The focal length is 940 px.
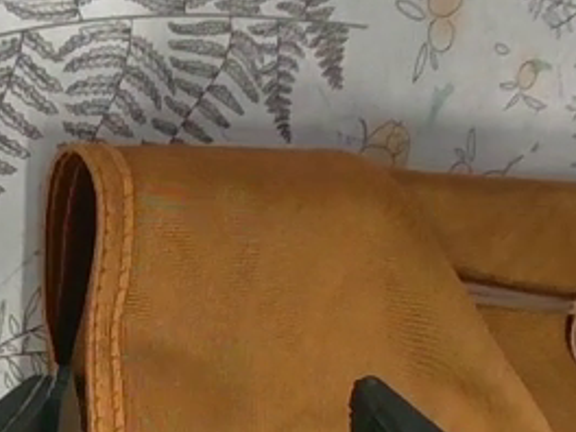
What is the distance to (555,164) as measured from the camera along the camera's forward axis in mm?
299

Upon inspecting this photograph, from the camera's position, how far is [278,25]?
22.0cm

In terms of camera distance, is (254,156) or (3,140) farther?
(254,156)

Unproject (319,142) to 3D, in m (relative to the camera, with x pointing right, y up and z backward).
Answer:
(0.007, 0.018, -0.236)

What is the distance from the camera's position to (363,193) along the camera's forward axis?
22.3 centimetres

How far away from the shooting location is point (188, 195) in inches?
7.47

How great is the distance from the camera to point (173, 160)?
0.189 m

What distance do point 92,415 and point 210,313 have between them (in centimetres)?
3.4

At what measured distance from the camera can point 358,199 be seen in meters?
0.222

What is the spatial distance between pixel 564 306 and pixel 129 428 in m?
0.162

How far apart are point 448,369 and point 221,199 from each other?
92mm

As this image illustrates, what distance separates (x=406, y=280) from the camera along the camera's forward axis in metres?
0.235

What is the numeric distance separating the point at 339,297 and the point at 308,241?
0.063 ft

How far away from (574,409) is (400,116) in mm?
128

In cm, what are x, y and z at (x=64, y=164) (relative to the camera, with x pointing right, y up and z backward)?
(-4.5, 1.0, -18.5)

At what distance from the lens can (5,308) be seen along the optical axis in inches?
7.55

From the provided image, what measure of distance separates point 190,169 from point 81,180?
0.022 m

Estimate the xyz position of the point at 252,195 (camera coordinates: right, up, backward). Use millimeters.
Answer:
(-8, 4, -202)

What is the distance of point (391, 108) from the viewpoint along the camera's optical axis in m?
0.248
